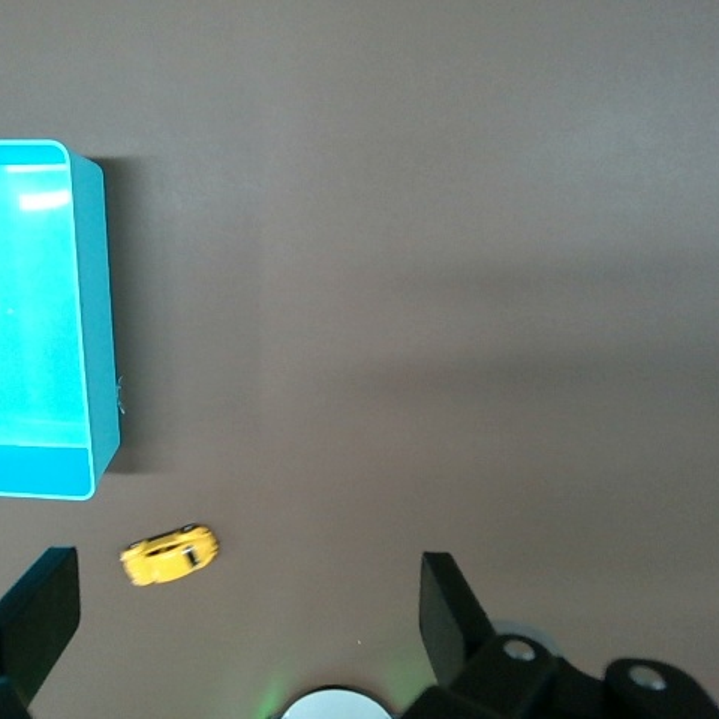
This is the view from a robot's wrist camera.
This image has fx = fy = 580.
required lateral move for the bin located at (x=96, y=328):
Left.
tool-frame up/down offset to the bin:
Up by 63 millimeters.
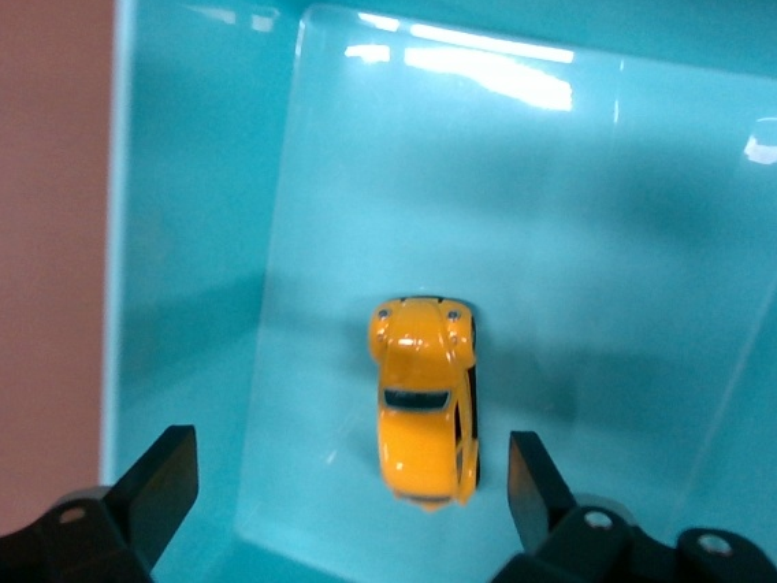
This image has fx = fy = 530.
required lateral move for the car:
Right.
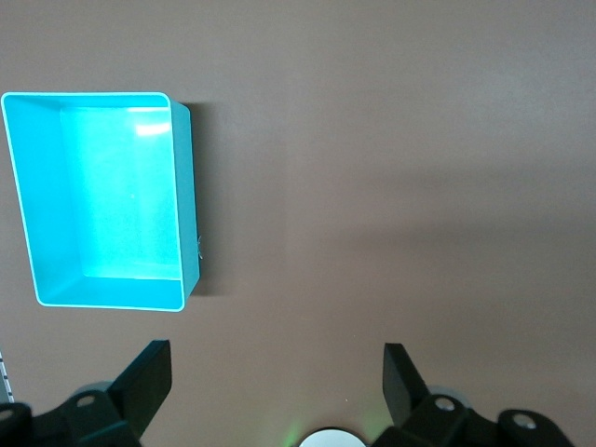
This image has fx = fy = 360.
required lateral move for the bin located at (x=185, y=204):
Left.
